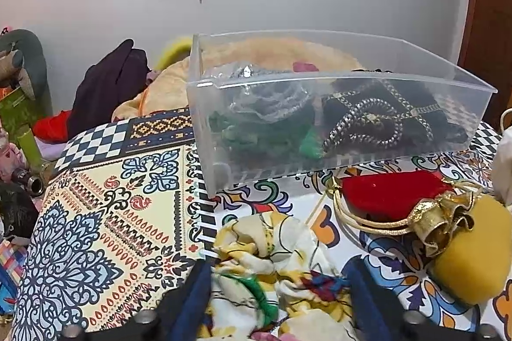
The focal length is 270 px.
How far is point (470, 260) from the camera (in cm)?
10.3
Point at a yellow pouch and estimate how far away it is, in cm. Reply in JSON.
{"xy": [476, 251], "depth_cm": 10.5}
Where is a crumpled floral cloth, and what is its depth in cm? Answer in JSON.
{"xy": [276, 307], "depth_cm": 10.3}
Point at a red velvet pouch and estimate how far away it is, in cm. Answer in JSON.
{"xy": [389, 190], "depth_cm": 16.7}
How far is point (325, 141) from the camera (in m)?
0.169
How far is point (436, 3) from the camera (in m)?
1.411
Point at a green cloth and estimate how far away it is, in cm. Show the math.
Position in the image: (267, 138)
Edges: (221, 139), (316, 131)
Size in the image = sqrt((316 - 221)^2 + (139 - 131)^2) = 95 px
Actual size: about 5.8 cm
Distance = focal length * actual size / size in the image = 270 * 5.8 / 95 = 16.5 cm
